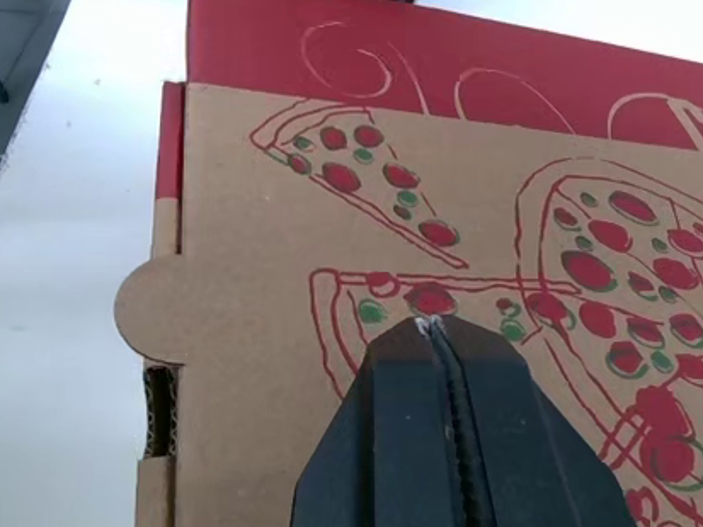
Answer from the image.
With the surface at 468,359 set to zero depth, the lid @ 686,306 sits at 6 cm.
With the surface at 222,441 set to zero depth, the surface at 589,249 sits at 5 cm.
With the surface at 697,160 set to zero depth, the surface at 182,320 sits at -7 cm.
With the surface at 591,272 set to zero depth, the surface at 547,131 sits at 2 cm.
